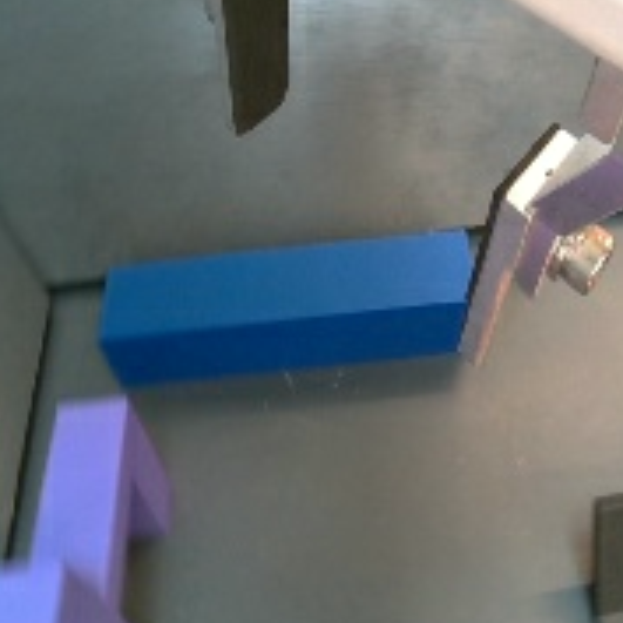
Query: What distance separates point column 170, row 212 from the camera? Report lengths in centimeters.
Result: 33.9
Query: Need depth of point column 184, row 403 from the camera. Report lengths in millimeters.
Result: 310
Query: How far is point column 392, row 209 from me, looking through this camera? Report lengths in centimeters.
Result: 33.8
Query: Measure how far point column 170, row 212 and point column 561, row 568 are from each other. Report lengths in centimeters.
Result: 25.9
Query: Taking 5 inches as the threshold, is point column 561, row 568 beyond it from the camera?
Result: yep
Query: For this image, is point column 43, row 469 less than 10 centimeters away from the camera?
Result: nope
